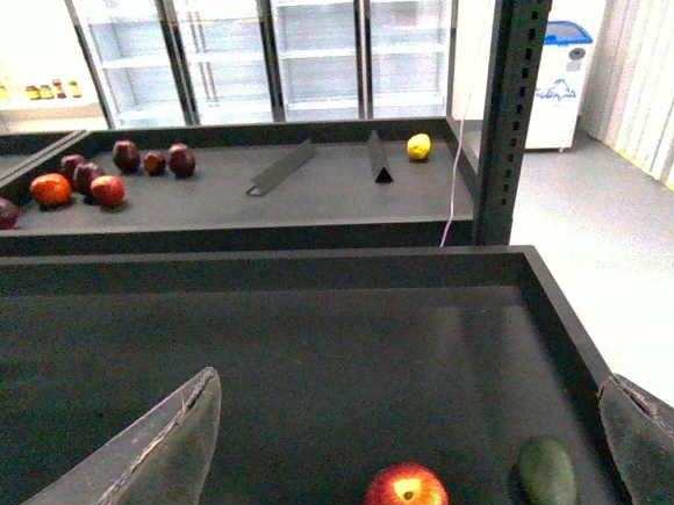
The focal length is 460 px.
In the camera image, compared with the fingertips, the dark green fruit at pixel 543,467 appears lower.
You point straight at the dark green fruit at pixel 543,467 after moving 167 mm right and 331 mm down.
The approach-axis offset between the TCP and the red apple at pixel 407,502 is 192 mm.
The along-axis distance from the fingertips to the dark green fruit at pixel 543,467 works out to 241 mm.
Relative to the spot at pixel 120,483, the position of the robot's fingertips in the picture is higher.
